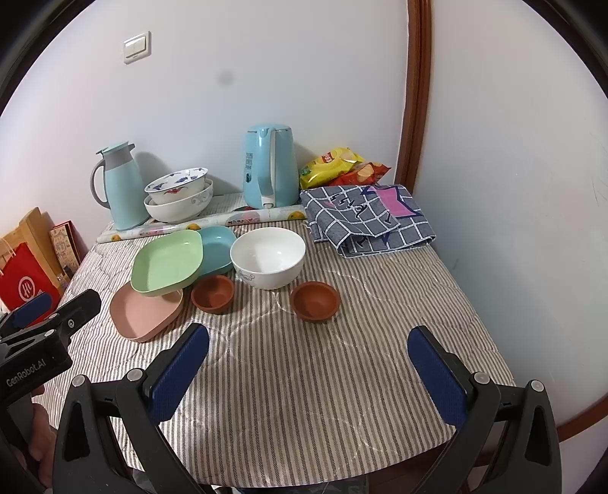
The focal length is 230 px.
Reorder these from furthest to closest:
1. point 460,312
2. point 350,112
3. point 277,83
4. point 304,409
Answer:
1. point 350,112
2. point 277,83
3. point 460,312
4. point 304,409

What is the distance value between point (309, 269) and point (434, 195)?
45.6cm

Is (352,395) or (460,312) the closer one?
(352,395)

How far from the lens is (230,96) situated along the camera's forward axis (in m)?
0.491

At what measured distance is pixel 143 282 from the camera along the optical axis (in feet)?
1.086

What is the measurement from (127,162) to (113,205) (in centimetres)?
12.1

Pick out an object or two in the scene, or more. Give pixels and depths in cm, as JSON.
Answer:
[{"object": "white bowl", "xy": [268, 257], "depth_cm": 41.5}, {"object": "blue plate", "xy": [217, 249], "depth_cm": 45.2}, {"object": "striped tablecloth", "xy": [304, 388], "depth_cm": 25.9}, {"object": "checked cloth", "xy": [365, 219], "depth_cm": 48.8}, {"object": "blue kettle", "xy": [271, 165], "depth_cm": 44.8}]

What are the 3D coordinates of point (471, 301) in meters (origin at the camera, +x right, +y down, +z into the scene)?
(0.409, 0.108, 0.478)

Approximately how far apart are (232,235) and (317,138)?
388mm

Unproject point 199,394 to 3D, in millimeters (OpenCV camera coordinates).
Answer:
(-140, 174, 241)

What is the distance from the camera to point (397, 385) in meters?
0.259

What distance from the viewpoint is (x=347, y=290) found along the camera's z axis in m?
0.386

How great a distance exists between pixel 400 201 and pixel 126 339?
623 millimetres

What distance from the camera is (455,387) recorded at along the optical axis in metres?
0.061

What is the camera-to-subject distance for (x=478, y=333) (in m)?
0.310

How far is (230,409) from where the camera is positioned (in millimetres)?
231

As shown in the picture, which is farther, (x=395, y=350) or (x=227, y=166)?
(x=227, y=166)

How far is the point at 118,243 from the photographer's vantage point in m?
0.471
